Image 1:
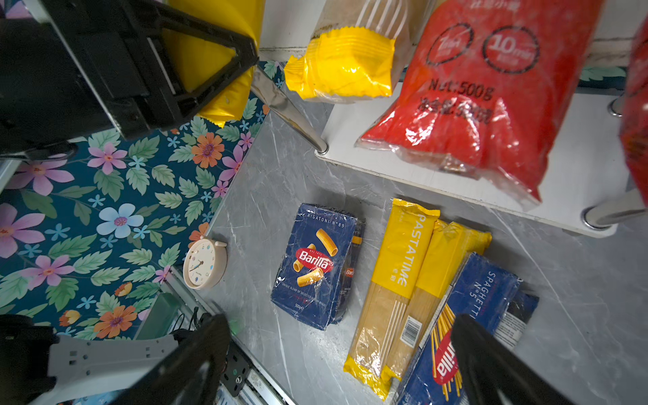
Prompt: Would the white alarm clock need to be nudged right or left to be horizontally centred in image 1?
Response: right

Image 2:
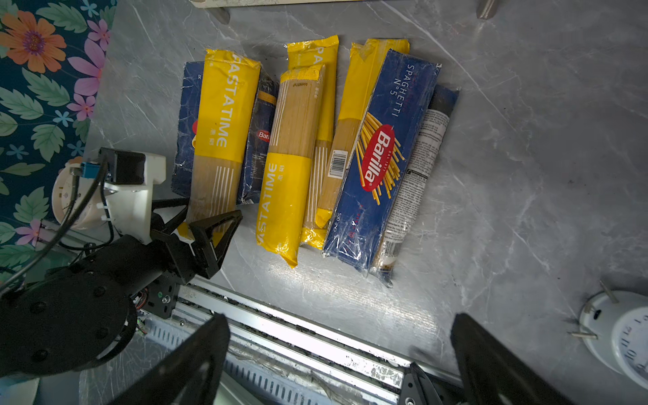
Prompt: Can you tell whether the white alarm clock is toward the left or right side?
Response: right

